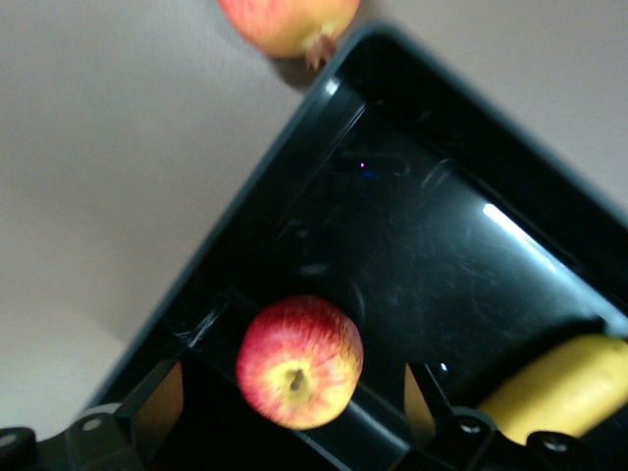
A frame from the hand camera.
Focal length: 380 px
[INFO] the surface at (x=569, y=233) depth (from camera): 199 millimetres.
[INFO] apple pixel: (x=298, y=361)
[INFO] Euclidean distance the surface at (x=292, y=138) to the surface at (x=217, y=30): 138 millimetres.
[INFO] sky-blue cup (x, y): Not in this picture.
